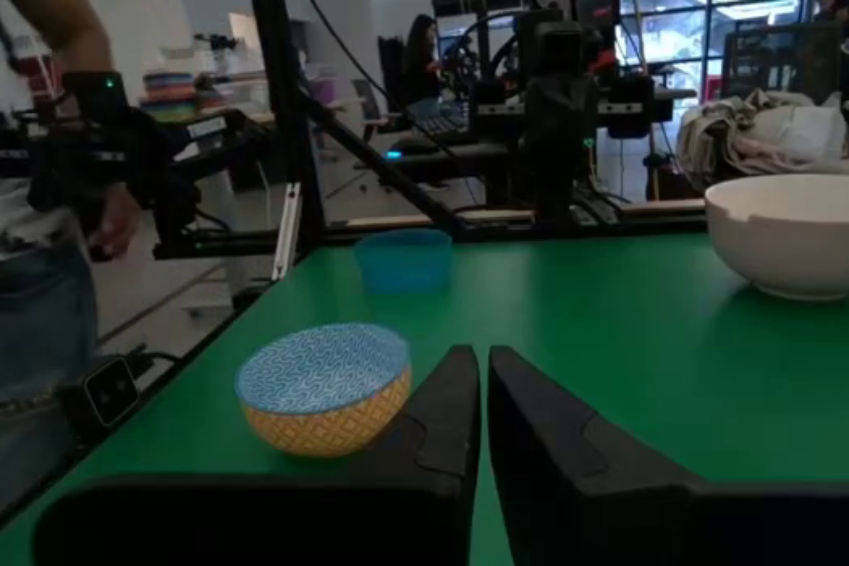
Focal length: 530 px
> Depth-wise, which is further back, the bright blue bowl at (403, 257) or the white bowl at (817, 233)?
bright blue bowl
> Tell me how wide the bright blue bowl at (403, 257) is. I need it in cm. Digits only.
11.0
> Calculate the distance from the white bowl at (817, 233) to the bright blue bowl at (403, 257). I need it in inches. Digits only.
15.6
